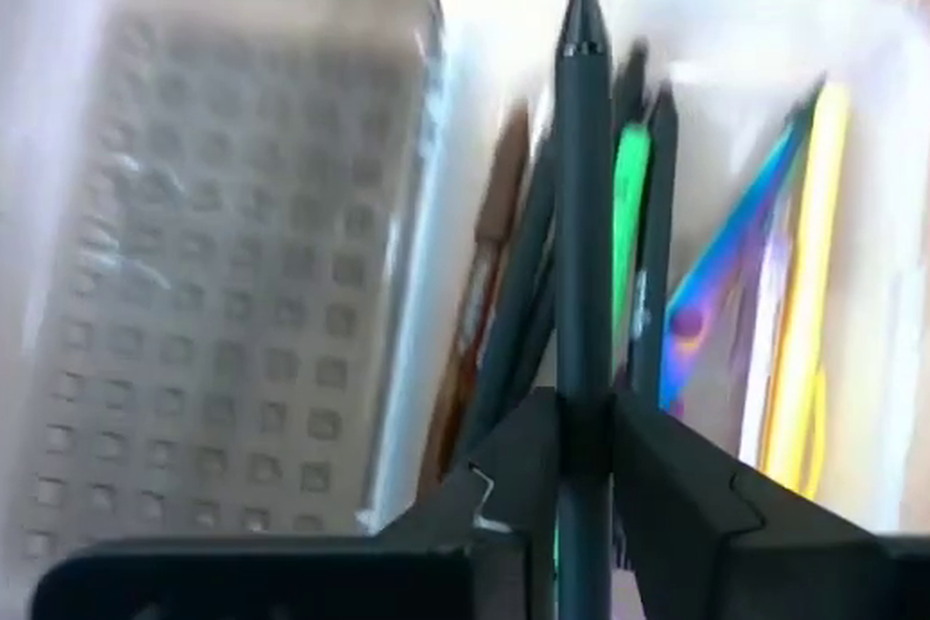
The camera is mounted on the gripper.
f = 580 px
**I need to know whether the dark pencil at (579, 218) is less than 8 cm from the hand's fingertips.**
yes

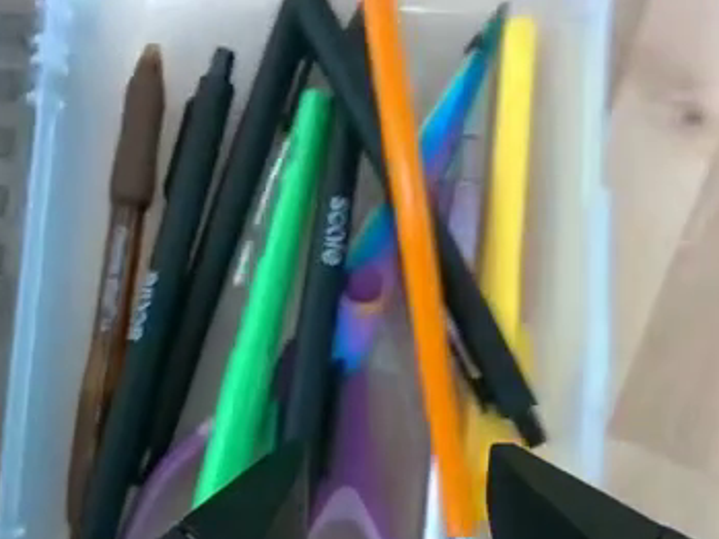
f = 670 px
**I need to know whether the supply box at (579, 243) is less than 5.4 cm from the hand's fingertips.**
no

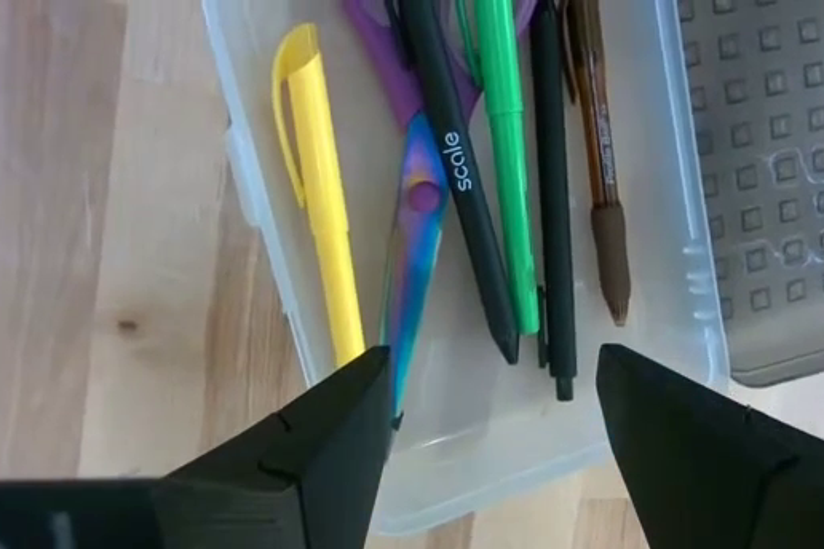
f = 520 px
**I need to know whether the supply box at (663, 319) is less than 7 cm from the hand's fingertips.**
no

